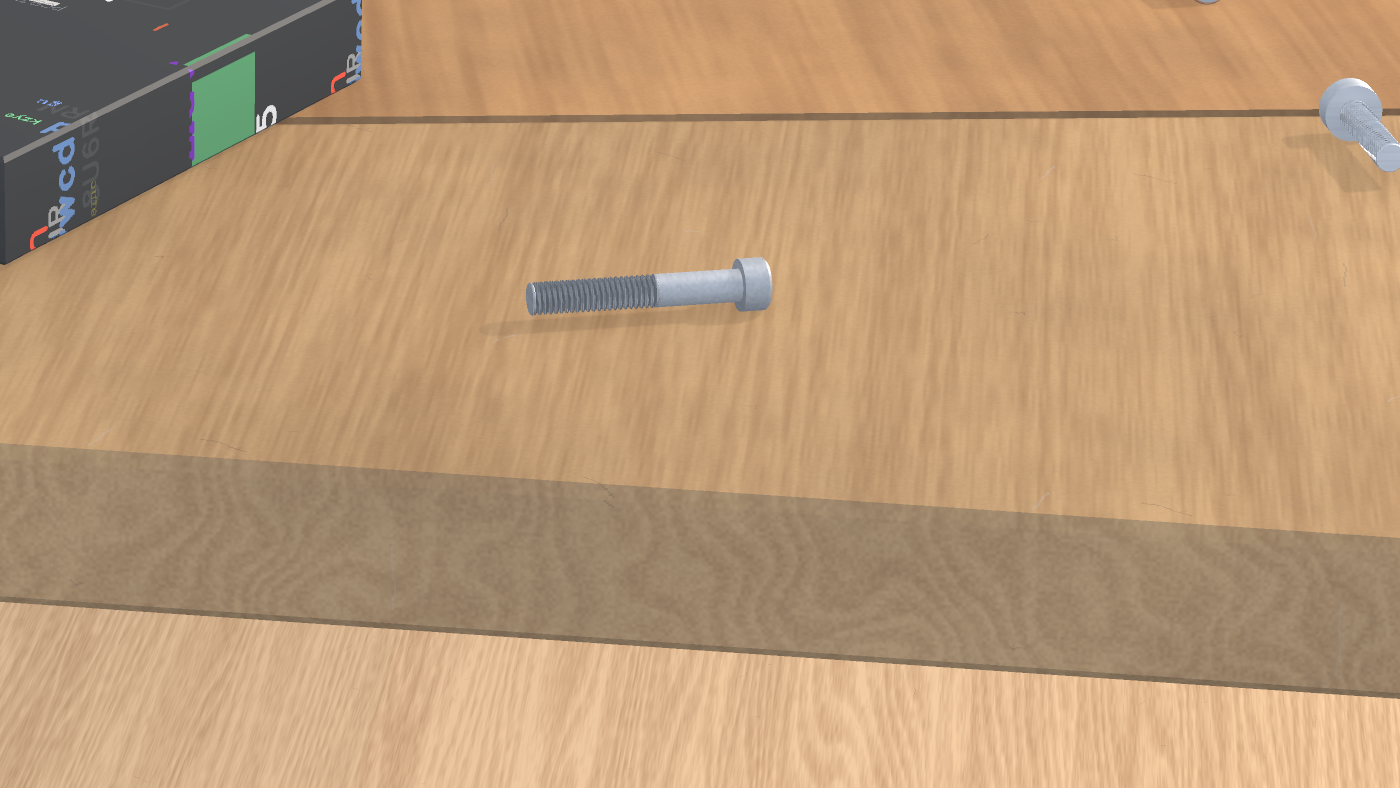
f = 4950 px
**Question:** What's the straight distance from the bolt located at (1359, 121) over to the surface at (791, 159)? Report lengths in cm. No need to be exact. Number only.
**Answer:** 11

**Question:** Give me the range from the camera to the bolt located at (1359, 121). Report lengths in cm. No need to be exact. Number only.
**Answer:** 95

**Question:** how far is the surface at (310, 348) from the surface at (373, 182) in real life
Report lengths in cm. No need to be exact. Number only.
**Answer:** 8

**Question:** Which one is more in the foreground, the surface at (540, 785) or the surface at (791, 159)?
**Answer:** surface at (791, 159)

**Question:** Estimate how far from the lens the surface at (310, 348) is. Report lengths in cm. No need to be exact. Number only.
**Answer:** 84

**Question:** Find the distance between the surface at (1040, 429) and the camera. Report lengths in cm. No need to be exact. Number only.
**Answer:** 83

